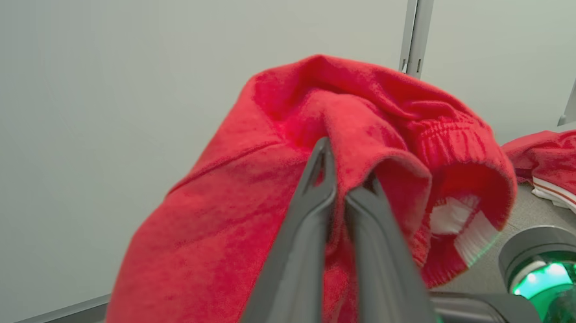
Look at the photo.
**How far is the spot at pixel column 553, row 107 beyond the spot at pixel column 26, row 58 as seen from the camera? (Unit: cm) Roughly is fine.**
69 cm

**How much farther from the camera is the spot at pixel column 39, row 292 than the spot at pixel column 368, row 126? (Unit: cm) Roughly is fine.**
51 cm

**camera to the spot at pixel column 148, row 199 distance pls
(Unit: cm) Roughly is fine.**
62 cm

**How far back from the lens is the spot at pixel column 467, row 26? (Unit: cm) Roughly is fine.**
76 cm

